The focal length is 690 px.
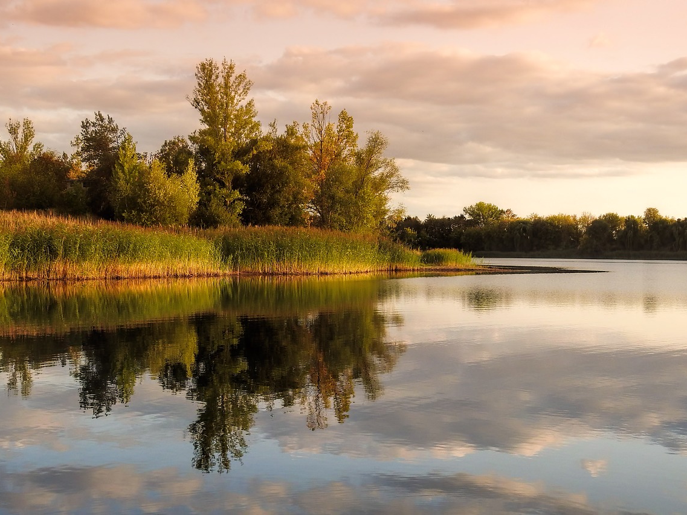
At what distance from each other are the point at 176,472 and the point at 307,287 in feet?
69.3

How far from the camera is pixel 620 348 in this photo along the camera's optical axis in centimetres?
1089

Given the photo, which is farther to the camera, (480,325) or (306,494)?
(480,325)

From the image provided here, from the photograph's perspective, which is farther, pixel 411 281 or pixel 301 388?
pixel 411 281

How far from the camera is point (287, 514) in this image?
4.13 metres

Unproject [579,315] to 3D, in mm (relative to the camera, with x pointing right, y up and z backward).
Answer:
(5551, -1366, -16070)

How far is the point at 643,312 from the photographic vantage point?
17.0 m

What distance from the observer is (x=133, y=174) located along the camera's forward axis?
146 ft

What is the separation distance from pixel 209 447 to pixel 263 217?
46.2 meters

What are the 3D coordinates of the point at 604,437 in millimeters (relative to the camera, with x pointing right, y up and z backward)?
(2171, -1498, -5671)

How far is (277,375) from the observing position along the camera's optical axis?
8.21 meters

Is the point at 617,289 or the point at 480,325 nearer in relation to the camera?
the point at 480,325

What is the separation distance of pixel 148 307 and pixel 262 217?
113 ft

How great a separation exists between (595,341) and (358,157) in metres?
49.6

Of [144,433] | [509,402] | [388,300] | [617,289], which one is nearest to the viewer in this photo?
[144,433]

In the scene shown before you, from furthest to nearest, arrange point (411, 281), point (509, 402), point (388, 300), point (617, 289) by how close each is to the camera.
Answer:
point (411, 281) > point (617, 289) > point (388, 300) > point (509, 402)

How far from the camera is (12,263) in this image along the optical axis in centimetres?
2630

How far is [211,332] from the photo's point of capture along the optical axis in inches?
488

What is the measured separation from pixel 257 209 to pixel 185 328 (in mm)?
39075

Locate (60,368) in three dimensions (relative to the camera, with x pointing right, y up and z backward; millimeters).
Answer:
(-3592, -1409, -8773)

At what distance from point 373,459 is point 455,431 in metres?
1.04

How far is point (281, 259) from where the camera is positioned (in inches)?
1385

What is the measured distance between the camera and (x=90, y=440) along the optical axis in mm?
5606
